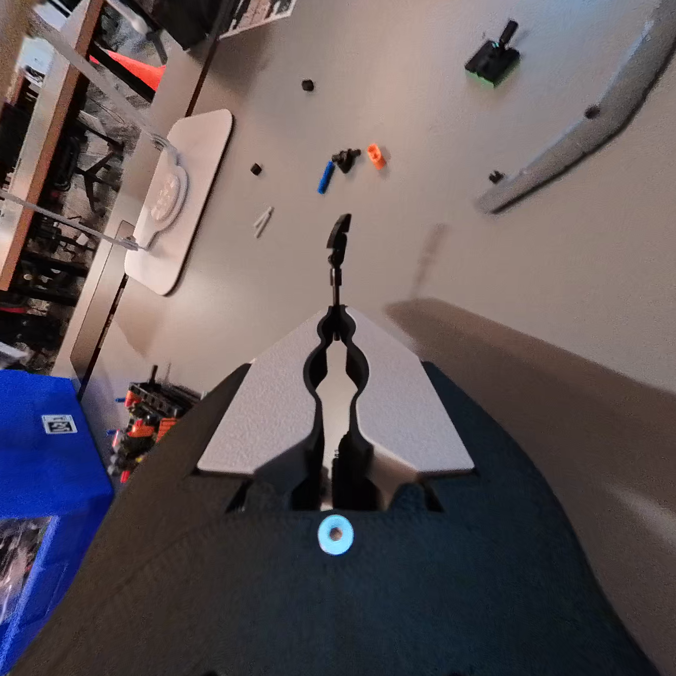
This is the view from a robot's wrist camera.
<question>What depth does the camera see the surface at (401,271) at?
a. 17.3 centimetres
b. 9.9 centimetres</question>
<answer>a. 17.3 centimetres</answer>
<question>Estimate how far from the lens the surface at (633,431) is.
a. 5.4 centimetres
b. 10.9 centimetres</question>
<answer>b. 10.9 centimetres</answer>
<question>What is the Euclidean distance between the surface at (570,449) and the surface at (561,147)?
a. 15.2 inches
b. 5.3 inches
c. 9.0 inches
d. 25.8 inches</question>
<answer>b. 5.3 inches</answer>
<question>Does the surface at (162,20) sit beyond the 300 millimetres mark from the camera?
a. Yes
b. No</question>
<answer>a. Yes</answer>
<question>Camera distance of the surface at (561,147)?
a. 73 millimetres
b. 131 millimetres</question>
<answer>b. 131 millimetres</answer>
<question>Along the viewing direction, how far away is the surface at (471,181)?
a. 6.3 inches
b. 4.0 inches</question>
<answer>a. 6.3 inches</answer>
